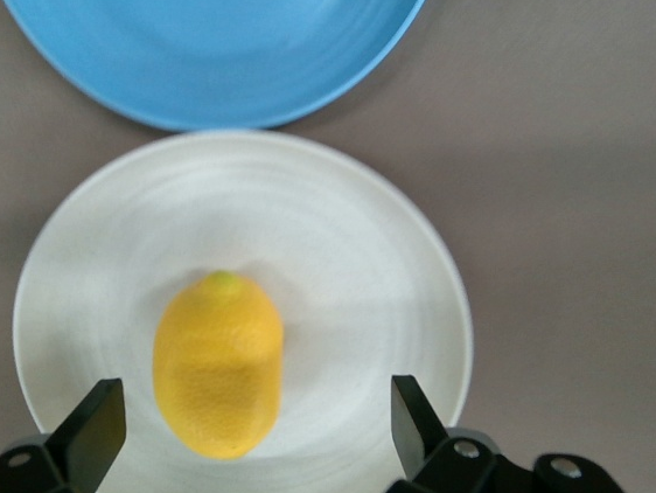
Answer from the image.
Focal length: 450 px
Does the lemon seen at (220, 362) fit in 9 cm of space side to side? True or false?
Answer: true
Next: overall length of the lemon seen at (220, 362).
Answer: Roughly 8 cm at its longest.
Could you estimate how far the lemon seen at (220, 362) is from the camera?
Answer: Looks like 19 cm.
